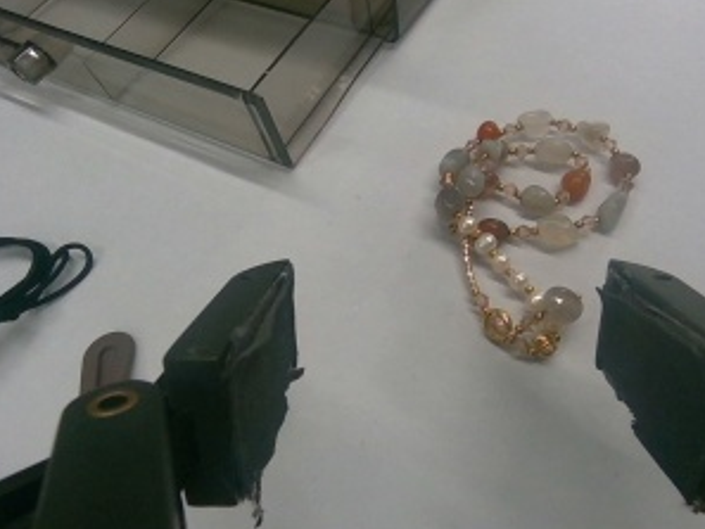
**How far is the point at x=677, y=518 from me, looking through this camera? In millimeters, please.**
about 102 mm

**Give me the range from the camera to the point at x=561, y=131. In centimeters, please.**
about 15.5 cm

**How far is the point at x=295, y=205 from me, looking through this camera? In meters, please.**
about 0.161 m

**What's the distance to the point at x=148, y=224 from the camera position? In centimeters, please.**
about 16.6 cm

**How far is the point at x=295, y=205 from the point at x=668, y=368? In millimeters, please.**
about 116 mm

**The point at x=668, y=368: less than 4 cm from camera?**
no

